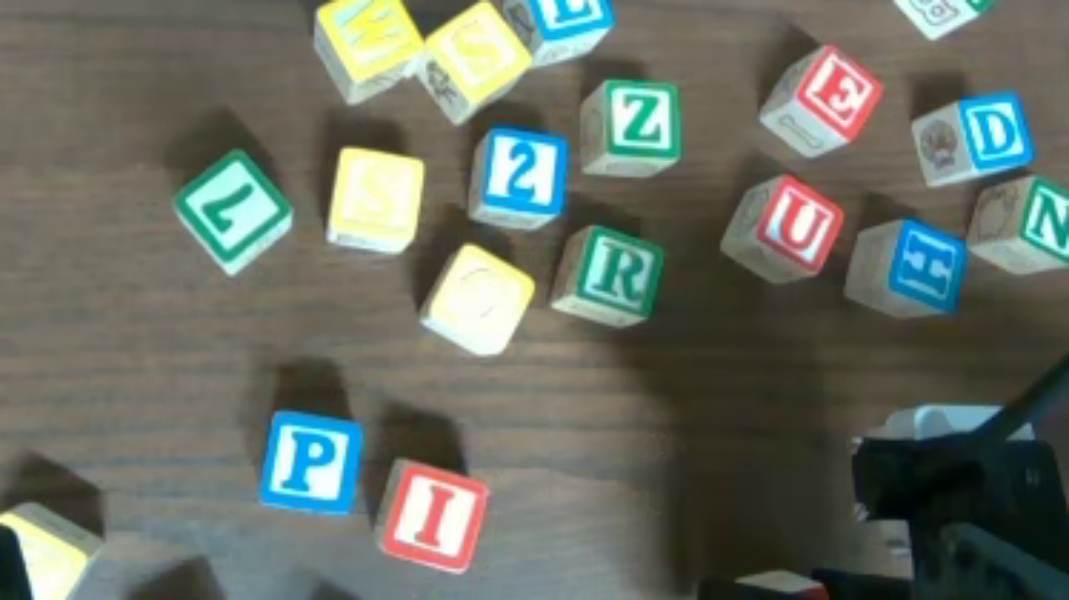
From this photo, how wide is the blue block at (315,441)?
about 3.0 cm
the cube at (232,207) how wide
about 3.2 cm
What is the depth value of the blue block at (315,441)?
about 31.1 cm
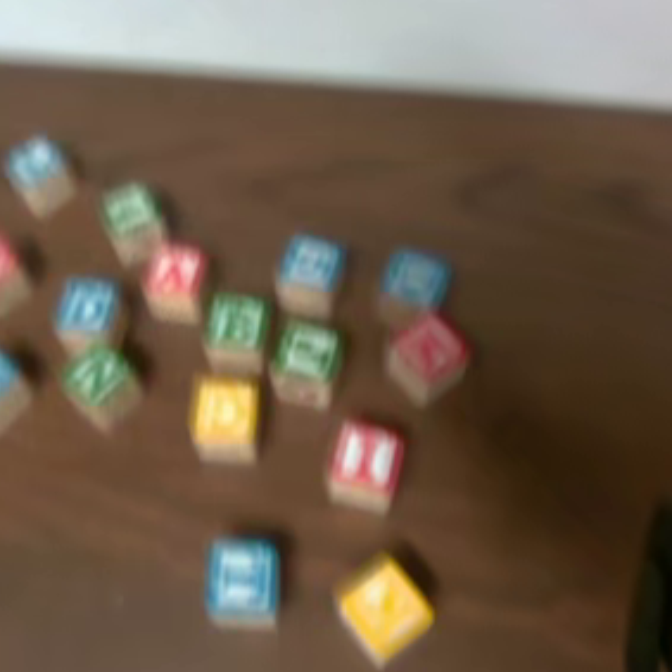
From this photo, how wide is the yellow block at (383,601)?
about 3.4 cm
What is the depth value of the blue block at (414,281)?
about 42.4 cm
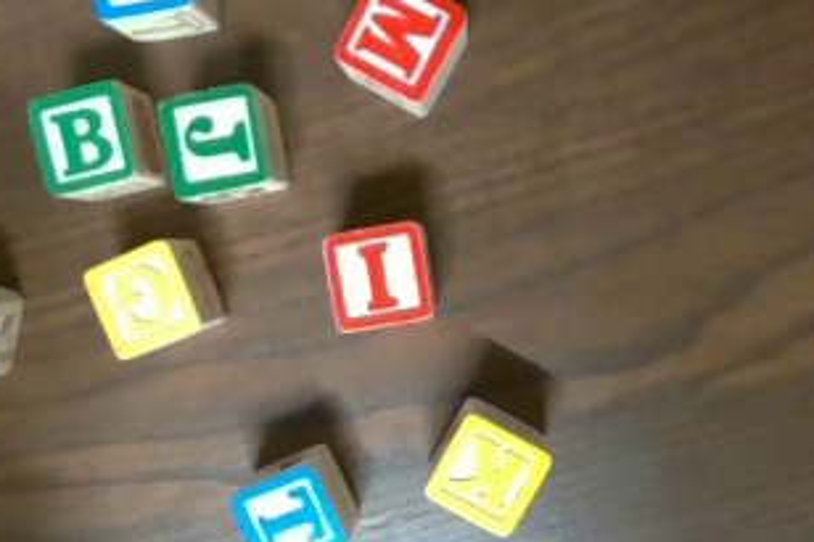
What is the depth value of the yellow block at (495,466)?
about 26.7 cm
